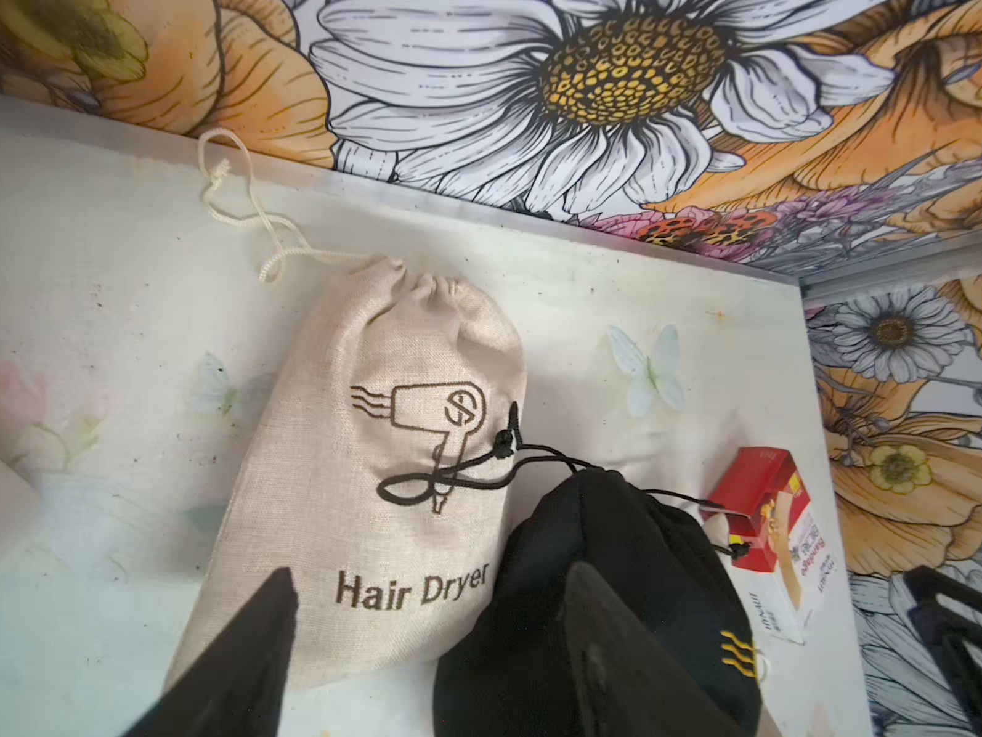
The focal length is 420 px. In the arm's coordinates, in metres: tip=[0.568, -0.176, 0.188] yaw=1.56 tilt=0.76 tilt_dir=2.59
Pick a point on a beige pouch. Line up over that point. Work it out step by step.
Beige pouch: pixel (389, 449)
Where the gripper would land: (332, 513)
Offset right in the picture ≈ 0.025 m
Offset up in the picture ≈ 0.026 m
Picture right, in the arm's axes = (cos(yaw), sin(yaw)) = (cos(1.56), sin(1.56)) = (0.011, 1.000)
Picture up, in the arm's axes = (-sin(yaw), cos(yaw)) = (-1.000, 0.011)
Move = offset right × picture right + offset up × picture up = 0.025 × (0.011, 1.000) + 0.026 × (-1.000, 0.011) = (-0.026, 0.025) m
New position = tip + move = (0.568, -0.176) + (-0.026, 0.025) = (0.542, -0.151) m
Distance to move = √((-0.026)² + 0.025²) = 0.036 m
Lined up before the move (within 0.02 m)? 0.036 ≥ 0.02, so no
